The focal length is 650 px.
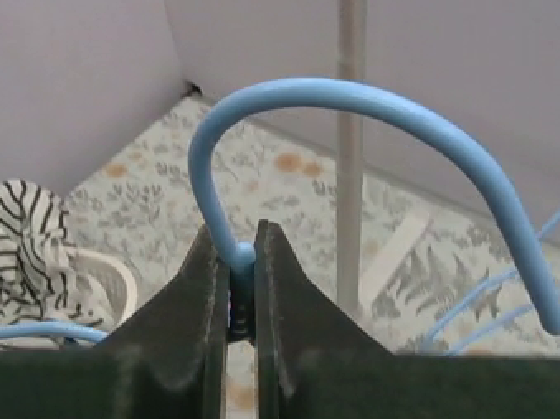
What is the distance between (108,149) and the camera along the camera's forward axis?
3.398 feet

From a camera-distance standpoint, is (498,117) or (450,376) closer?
(450,376)

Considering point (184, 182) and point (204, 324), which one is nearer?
point (204, 324)

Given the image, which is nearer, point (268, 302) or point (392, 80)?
point (268, 302)

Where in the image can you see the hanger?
(317, 89)

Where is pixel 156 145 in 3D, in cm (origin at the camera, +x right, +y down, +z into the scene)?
(-19.4, -10.0, 100.2)

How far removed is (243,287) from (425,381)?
3.02 inches

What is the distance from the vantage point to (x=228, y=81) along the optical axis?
103.3 centimetres

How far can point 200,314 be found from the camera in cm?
9.1

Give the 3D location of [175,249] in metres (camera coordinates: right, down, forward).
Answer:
(-0.138, 0.052, 0.859)

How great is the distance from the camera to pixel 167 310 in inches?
3.62

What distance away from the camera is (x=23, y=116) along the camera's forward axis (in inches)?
34.50

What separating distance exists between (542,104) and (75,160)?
0.666 meters

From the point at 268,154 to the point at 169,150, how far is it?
0.155 m

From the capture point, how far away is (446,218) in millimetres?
858

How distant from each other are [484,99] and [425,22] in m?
0.115

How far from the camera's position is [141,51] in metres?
1.007

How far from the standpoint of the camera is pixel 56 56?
87.7 cm
